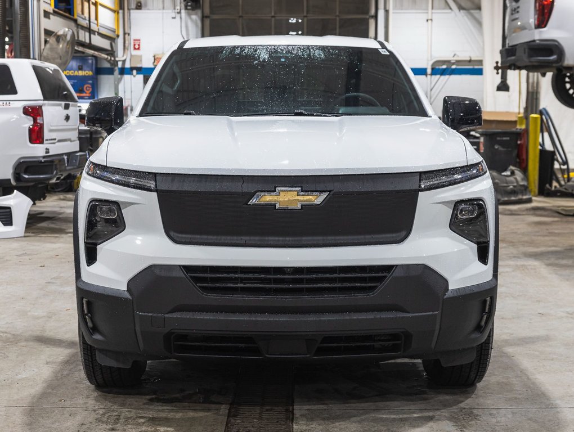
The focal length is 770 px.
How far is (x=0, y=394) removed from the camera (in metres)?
3.37

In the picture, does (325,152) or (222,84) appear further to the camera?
(222,84)

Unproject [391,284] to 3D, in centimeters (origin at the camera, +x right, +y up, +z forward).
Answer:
(37, -24, 268)

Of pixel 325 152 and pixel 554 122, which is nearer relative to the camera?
pixel 325 152

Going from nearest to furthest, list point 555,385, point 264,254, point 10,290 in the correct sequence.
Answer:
1. point 264,254
2. point 555,385
3. point 10,290

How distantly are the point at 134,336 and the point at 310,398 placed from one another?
2.96 ft

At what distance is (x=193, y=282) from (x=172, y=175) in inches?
15.3

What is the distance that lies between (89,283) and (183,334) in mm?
402

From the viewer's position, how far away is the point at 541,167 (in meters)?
13.5

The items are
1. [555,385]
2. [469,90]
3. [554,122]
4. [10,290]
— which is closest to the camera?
[555,385]

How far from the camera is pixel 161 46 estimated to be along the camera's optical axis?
22.8 meters

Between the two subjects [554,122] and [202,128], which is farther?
[554,122]

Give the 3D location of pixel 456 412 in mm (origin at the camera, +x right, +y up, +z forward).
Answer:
(692, -802, 3133)

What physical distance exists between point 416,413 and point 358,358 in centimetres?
51

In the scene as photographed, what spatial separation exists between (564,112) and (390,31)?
6.42 m

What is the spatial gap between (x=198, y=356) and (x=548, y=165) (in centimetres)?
1182

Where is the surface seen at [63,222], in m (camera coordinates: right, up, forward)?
(-2.85, -0.08, 9.77)

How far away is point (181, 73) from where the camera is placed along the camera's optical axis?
13.0 feet

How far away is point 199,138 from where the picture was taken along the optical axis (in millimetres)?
2955

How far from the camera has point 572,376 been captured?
143 inches

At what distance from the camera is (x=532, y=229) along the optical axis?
9141 millimetres

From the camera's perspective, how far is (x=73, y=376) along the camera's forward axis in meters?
3.59

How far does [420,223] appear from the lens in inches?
108
